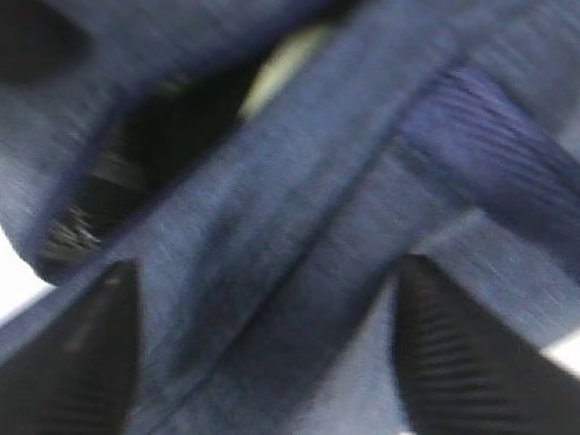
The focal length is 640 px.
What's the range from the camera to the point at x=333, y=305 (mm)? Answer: 125
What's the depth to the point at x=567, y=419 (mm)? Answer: 72
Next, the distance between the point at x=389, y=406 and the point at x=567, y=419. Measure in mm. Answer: 86
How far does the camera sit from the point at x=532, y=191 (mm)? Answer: 111
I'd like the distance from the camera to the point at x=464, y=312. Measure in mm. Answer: 97
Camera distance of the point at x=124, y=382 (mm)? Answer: 106
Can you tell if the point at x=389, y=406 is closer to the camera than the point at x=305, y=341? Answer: No
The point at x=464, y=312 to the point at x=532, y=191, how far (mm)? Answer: 28
